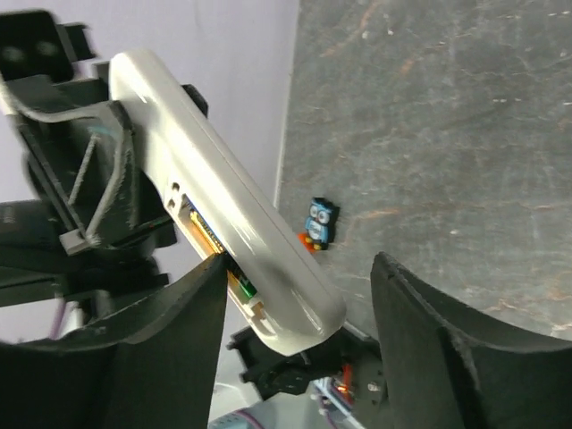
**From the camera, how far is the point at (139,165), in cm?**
16.3 cm

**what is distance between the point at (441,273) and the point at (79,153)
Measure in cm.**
34.5 cm

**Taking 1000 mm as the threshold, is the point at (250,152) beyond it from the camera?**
No

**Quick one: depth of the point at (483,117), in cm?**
35.7 cm

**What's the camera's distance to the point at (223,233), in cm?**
13.6 cm

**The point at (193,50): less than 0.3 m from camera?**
No

